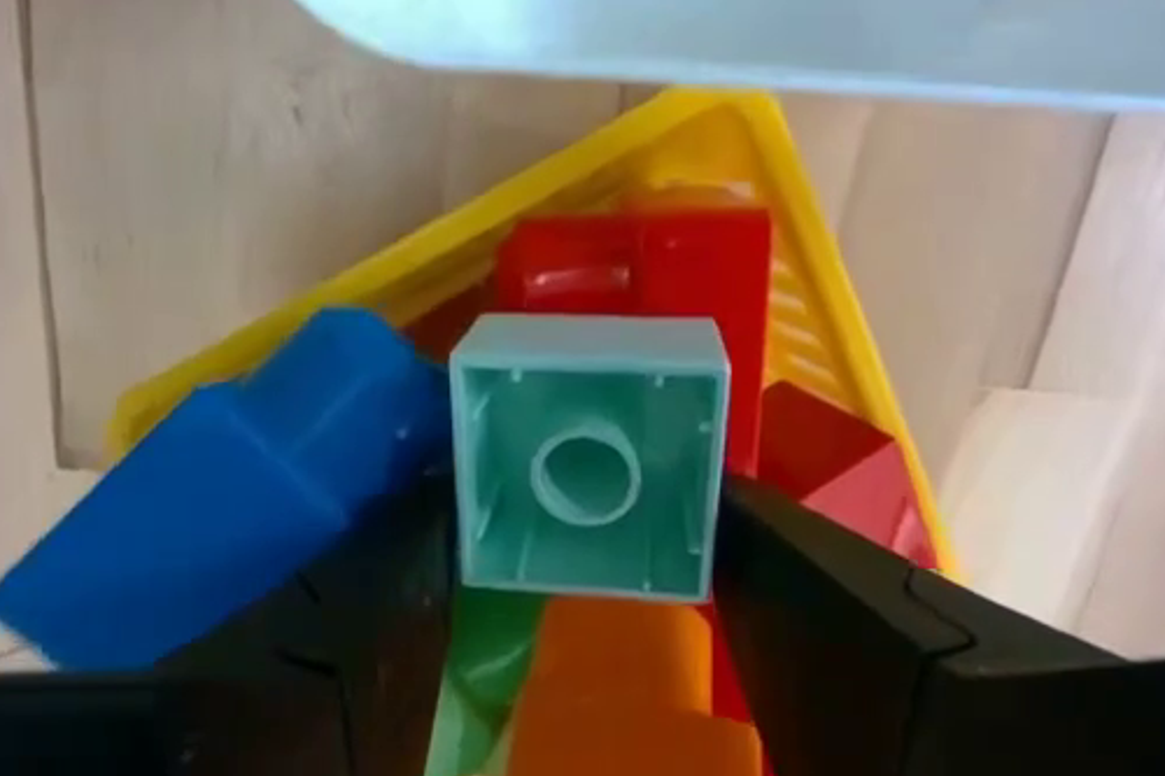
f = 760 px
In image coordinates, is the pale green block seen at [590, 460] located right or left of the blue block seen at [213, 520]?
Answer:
right
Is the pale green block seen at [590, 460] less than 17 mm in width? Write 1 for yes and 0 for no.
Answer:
0
